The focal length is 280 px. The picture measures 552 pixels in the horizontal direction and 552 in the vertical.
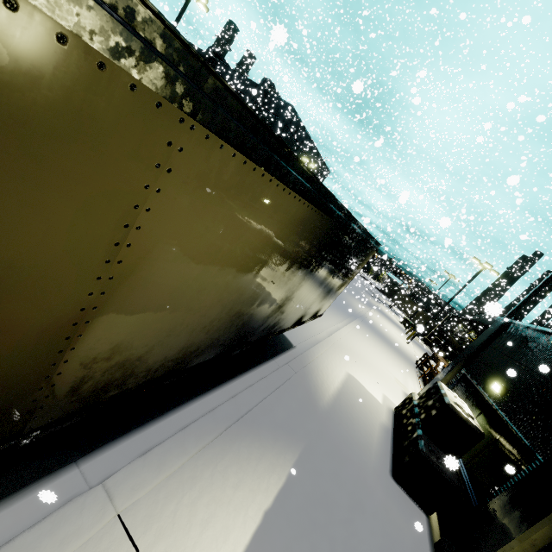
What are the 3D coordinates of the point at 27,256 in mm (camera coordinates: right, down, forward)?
(-1081, -84, 1199)

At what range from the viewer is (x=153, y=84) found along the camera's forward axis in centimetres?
109

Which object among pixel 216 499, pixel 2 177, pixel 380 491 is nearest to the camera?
pixel 2 177

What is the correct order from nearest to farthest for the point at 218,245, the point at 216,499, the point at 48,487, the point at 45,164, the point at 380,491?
the point at 45,164
the point at 218,245
the point at 48,487
the point at 216,499
the point at 380,491

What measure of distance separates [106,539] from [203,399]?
7.56 ft

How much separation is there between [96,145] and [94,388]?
2.02m

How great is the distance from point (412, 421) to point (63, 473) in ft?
25.8

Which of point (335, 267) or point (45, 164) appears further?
point (335, 267)

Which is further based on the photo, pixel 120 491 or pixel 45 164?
pixel 120 491

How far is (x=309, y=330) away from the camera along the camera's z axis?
459 inches

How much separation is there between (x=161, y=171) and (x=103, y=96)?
0.40 metres

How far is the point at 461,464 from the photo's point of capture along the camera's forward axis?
6.82m

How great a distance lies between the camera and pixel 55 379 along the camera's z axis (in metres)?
1.87

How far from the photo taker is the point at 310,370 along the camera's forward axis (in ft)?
26.0

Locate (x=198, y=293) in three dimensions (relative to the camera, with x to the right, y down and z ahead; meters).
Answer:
(-0.69, 0.16, 2.45)

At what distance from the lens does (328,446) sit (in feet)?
18.4

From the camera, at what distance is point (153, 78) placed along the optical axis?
1.07 m

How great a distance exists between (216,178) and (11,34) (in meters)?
0.98

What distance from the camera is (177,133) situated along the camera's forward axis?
51.6 inches

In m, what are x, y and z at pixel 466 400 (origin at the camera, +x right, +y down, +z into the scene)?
(6.35, 4.16, 9.22)

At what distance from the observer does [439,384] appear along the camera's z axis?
8.12m

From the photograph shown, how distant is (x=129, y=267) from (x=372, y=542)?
5534 millimetres
